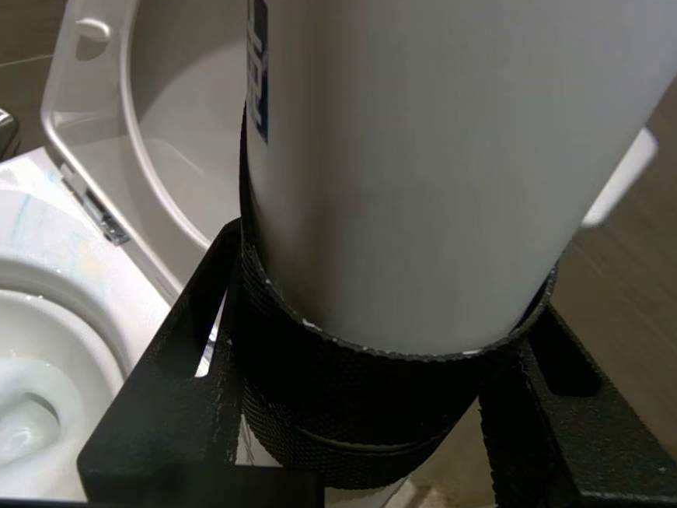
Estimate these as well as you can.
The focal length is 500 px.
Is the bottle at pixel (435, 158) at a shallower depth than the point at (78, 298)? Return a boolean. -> true
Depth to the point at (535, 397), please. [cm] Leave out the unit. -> 8.3
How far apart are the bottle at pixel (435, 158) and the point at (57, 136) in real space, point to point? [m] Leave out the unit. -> 0.521
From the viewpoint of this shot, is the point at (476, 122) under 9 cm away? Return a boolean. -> true
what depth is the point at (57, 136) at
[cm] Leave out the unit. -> 47.8
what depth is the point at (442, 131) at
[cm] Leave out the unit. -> 5.4
